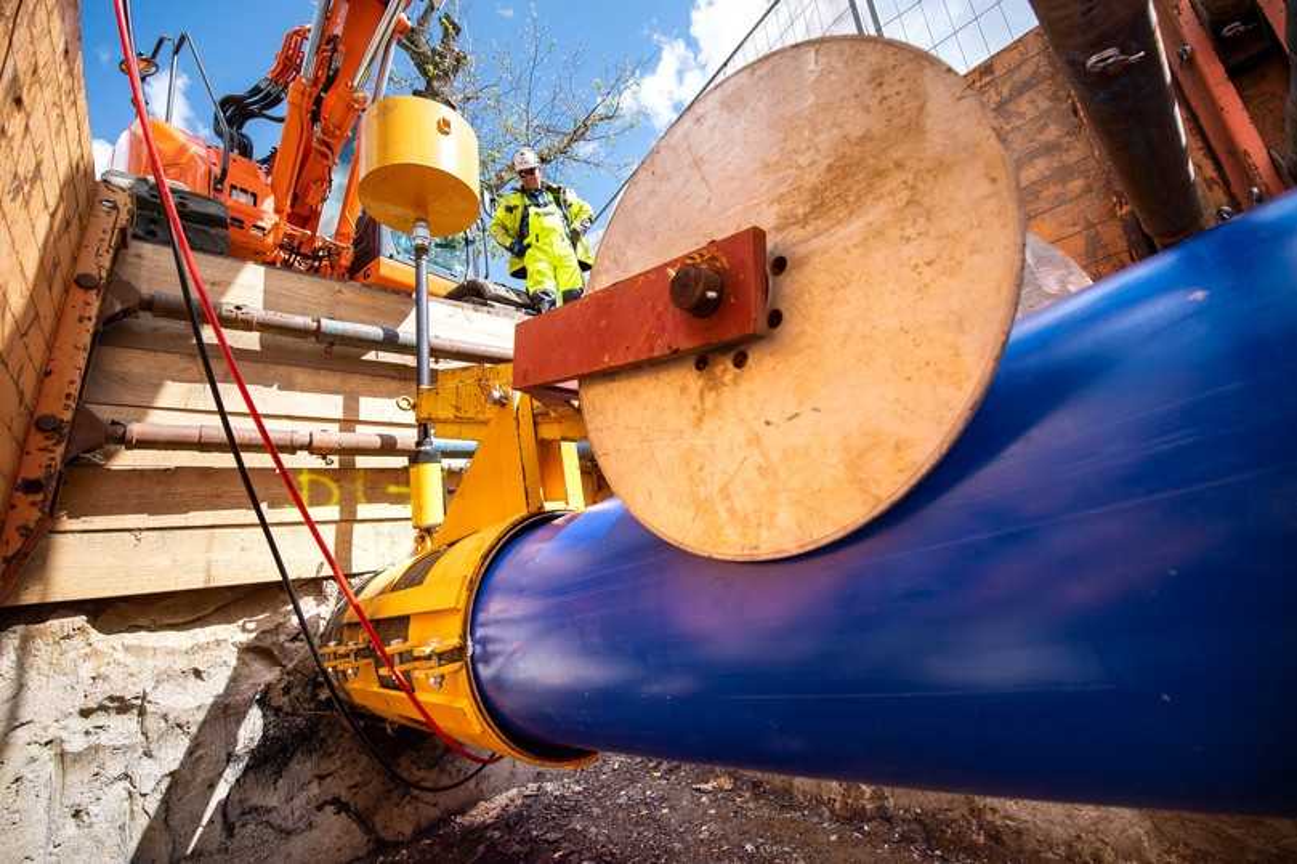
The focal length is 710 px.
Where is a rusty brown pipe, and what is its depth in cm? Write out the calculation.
Position in the image: (326, 331)
Edge pixels: (140, 302), (512, 356)
Apparent span = √((512 - 140)² + (356 - 302)²) = 376 px
Real span ≈ 152.6 cm
Depth = focal length · real span / apparent span = 710 · 152.6 / 376 = 288.2 cm
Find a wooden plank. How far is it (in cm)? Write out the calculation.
Position in the image: (223, 497)
Edge pixels: (60, 500), (457, 478)
Apparent span = √((457 - 60)² + (500 - 478)²) = 398 px
Real span ≈ 146.0 cm
Depth = focal length · real span / apparent span = 710 · 146.0 / 398 = 260.5 cm
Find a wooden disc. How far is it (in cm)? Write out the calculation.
Position in the image: (840, 297)
Edge pixels: (715, 557), (913, 52)
Apparent span = √((913 - 715)² + (557 - 52)²) = 542 px
Real span ≈ 82.6 cm
Depth = focal length · real span / apparent span = 710 · 82.6 / 542 = 108.2 cm
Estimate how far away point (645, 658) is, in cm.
127.1
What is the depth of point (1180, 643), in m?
0.86
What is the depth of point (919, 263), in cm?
100.7
